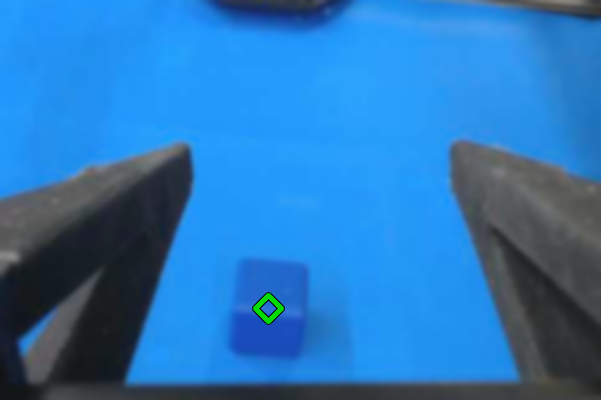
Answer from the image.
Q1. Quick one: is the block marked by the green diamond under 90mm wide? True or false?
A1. True.

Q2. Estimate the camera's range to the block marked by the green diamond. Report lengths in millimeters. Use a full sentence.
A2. In this image, the depth of the block marked by the green diamond is roughly 430mm.

